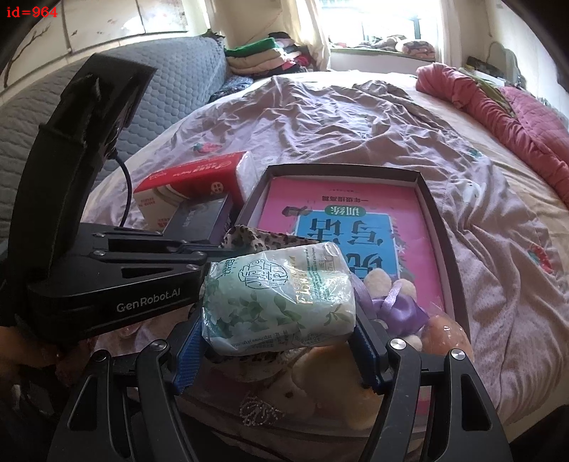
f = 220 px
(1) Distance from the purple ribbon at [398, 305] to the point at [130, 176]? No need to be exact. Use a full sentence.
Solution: The distance from the point at [130, 176] to the purple ribbon at [398, 305] is 0.65 m.
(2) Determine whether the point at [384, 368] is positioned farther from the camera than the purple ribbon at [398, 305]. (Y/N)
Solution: N
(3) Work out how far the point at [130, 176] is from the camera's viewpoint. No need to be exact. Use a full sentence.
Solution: The z-distance from the camera to the point at [130, 176] is 0.49 m.
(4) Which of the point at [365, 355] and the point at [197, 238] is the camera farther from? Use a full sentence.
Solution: Between the point at [197, 238] and the point at [365, 355], the one that lies farther from the camera is the point at [197, 238].
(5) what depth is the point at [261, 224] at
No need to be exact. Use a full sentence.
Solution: The distance between the lens and the point at [261, 224] is 0.27 m.
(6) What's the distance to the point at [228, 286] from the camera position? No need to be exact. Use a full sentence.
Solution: Along the camera's viewing axis, the point at [228, 286] is 0.10 m out.
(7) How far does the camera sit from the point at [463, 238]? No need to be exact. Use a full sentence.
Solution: The distance from the camera to the point at [463, 238] comes out to 0.20 m.
